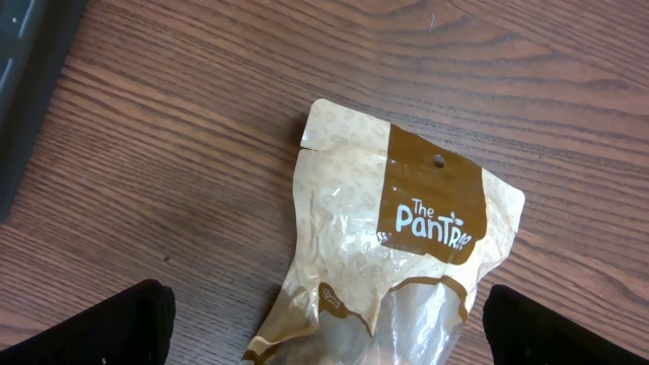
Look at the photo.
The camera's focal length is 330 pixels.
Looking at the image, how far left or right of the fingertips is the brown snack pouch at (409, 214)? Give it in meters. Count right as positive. 0.041
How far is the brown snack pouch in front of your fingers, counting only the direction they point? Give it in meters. 0.065
